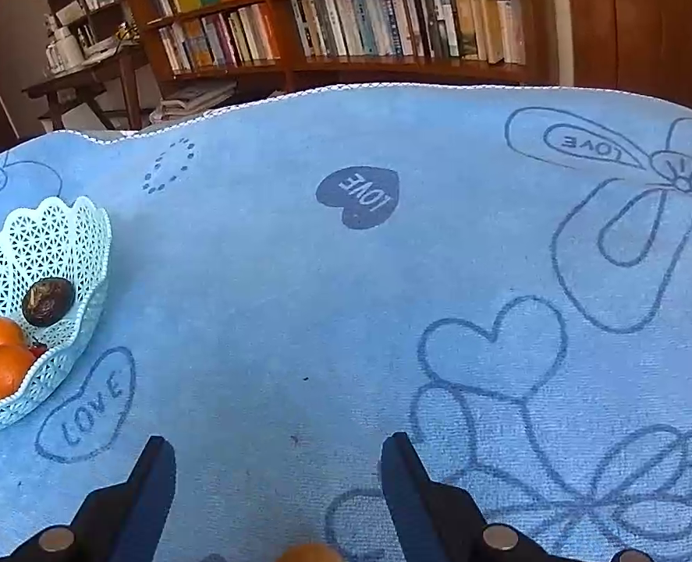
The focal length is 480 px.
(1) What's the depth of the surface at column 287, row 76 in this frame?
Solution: That's 151.9 cm.
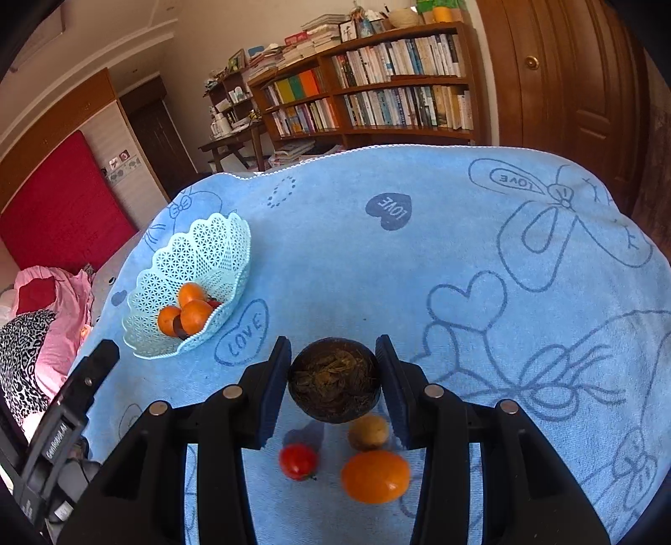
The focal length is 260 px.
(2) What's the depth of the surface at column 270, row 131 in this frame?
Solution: That's 183.1 cm.
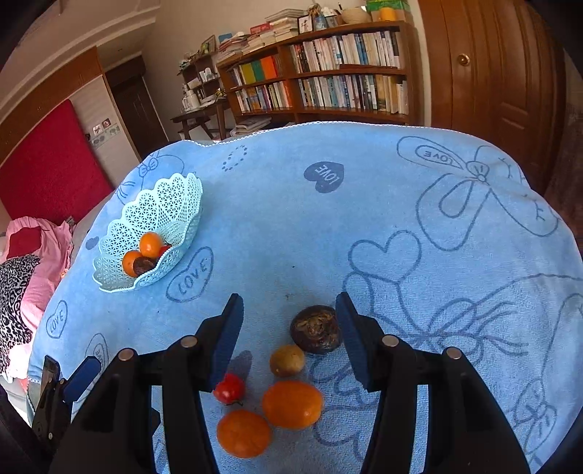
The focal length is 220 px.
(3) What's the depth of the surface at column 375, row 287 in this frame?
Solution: That's 18.8 cm.
